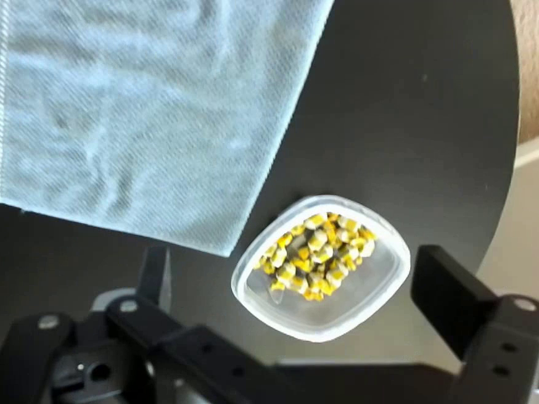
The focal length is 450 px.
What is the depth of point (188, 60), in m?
0.42
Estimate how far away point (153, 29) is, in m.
0.40
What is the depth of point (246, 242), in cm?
52.2
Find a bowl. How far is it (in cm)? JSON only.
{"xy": [320, 267], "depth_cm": 53.7}
